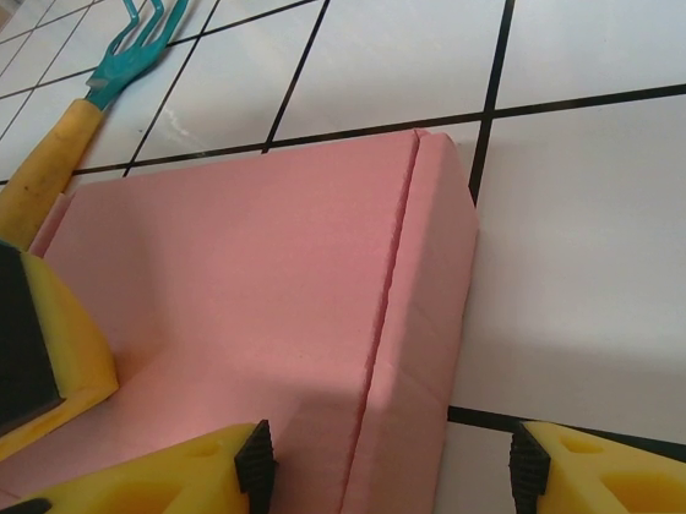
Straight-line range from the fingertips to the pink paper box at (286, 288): 4.3 centimeters.
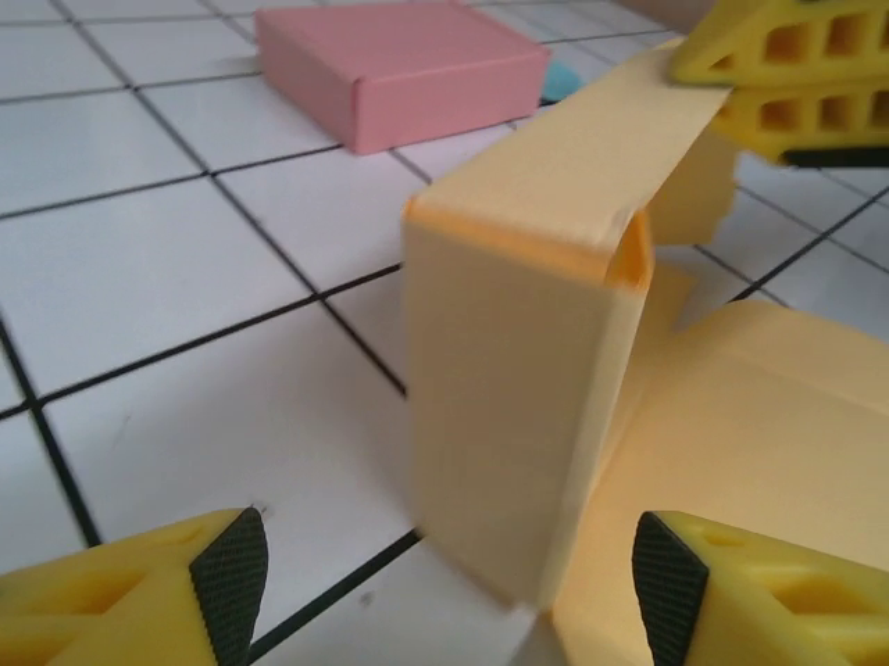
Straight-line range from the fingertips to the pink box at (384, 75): 25.6 centimeters.
